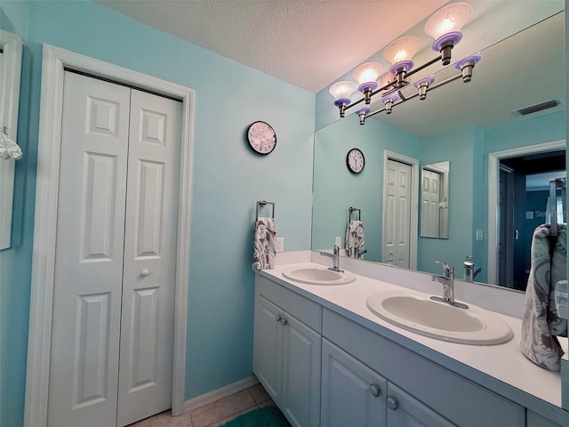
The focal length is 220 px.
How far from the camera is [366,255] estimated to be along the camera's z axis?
152 centimetres

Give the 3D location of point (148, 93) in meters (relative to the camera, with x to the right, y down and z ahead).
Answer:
(-0.84, -0.73, 1.36)

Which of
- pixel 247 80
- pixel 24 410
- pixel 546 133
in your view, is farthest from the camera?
pixel 247 80

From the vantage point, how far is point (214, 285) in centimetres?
151

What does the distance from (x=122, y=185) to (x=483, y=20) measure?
2.02m

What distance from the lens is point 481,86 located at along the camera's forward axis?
1.04 m

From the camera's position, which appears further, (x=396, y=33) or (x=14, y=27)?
(x=396, y=33)

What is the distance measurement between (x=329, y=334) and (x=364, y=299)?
231 millimetres

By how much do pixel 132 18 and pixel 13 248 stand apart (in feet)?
4.43

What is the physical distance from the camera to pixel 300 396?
3.74ft

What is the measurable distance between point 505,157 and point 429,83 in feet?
1.81

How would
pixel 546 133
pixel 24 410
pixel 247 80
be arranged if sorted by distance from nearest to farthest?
1. pixel 546 133
2. pixel 24 410
3. pixel 247 80

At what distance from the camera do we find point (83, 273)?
1.20 m

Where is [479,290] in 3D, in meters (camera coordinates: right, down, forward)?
(0.87, 0.34, 0.98)

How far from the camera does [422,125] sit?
126 centimetres

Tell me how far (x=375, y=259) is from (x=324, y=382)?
30.6 inches

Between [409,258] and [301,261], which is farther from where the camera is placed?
[301,261]

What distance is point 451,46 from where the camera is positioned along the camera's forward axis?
1.00 metres

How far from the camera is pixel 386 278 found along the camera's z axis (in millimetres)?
1359

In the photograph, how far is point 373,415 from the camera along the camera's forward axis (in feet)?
2.64

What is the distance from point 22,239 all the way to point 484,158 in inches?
85.9

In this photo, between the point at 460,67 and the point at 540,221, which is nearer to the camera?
the point at 540,221

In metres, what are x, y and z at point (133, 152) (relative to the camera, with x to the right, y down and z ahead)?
(-0.90, -0.36, 1.31)
